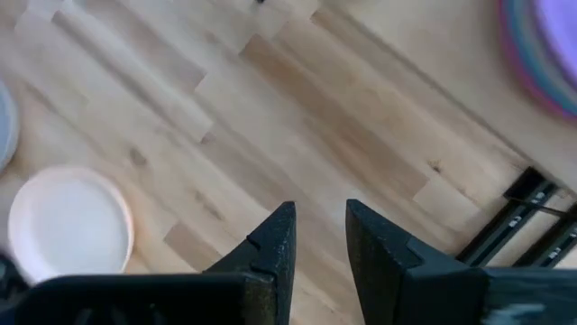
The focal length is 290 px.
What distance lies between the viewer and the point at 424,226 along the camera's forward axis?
36.6 cm

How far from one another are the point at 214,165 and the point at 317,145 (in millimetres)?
142

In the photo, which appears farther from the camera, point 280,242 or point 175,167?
point 175,167

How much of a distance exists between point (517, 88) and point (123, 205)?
1.476ft

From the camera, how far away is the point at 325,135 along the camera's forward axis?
0.375 meters

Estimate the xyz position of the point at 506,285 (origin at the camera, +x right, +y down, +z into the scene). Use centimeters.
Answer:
(2.7, 1.5, 3.6)

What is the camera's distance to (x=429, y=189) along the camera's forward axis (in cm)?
36.3

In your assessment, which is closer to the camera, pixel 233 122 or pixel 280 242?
pixel 280 242

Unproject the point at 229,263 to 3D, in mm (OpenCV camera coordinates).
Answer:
(-14, 21, 62)

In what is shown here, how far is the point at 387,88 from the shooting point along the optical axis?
362 millimetres

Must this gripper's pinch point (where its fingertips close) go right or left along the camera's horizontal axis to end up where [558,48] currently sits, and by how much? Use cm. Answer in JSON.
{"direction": "right", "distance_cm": 12.8}

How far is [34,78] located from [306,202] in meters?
0.431

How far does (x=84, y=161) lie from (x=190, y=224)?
18.2 cm

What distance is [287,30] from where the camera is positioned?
373 mm

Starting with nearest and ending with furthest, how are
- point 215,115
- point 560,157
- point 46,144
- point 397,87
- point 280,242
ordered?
point 280,242 < point 560,157 < point 397,87 < point 215,115 < point 46,144

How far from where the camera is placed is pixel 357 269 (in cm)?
8.9

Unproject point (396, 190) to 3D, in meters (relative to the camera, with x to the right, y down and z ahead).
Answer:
(0.128, 0.035, 0.368)

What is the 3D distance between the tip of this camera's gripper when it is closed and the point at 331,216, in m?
0.277

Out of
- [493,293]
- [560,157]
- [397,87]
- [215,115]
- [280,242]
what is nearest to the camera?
[493,293]

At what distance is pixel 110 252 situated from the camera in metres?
0.416

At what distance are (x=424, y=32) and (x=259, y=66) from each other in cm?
21.9

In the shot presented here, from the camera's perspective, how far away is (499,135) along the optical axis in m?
0.216

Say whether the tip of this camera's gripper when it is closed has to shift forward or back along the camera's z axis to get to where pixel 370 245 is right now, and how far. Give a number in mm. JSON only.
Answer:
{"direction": "back", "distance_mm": 30}

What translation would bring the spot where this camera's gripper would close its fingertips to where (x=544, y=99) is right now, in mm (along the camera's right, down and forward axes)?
(155, -61, 82)

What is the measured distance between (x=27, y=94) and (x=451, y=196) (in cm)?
60.4

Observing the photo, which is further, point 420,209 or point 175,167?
point 175,167

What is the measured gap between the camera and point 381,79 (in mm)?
362
